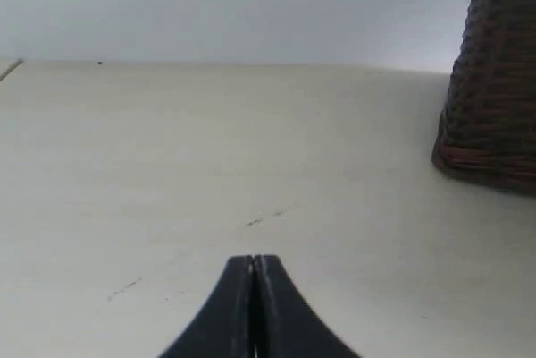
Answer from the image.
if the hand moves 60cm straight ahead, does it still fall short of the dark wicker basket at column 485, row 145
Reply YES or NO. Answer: NO
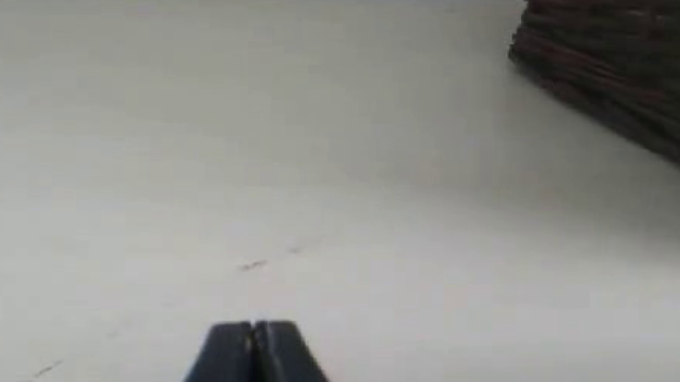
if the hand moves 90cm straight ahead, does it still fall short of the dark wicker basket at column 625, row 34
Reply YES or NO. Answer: NO
